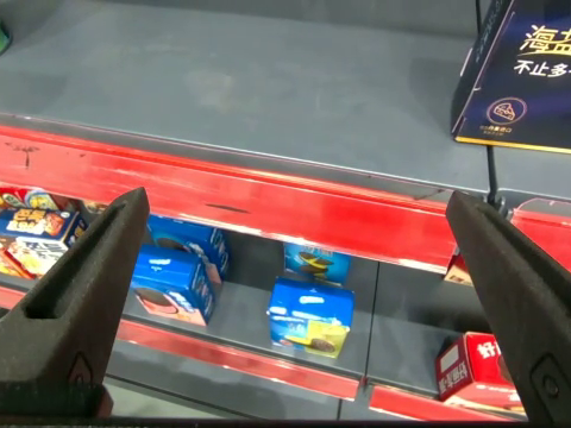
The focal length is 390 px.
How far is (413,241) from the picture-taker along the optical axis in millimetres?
220

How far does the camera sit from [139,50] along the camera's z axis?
0.924 ft

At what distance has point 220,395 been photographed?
0.774 m

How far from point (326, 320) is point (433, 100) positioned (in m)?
0.304

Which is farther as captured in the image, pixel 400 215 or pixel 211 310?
pixel 211 310

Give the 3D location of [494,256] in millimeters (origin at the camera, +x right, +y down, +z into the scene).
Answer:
(53, 11, 100)

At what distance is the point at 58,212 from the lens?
532mm

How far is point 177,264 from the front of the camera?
52.1 centimetres

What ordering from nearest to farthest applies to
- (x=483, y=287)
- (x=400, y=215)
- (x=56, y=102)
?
(x=483, y=287) < (x=400, y=215) < (x=56, y=102)

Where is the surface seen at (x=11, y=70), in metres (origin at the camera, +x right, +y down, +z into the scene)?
(-0.198, -0.104, 0.272)

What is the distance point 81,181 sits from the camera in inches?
9.79

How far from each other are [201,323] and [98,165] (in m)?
0.396

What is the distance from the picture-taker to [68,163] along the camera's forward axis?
0.242 metres

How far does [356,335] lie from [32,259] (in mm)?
499

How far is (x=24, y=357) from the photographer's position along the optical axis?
64 mm

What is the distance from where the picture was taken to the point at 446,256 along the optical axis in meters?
0.221

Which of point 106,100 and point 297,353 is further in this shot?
point 297,353

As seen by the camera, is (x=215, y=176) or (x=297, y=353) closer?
(x=215, y=176)

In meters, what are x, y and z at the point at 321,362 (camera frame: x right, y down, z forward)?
(0.052, 0.215, 0.567)

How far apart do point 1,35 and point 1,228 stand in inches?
13.37

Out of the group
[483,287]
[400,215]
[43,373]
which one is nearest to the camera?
[43,373]

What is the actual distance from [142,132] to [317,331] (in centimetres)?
35.4

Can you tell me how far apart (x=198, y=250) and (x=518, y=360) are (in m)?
0.494
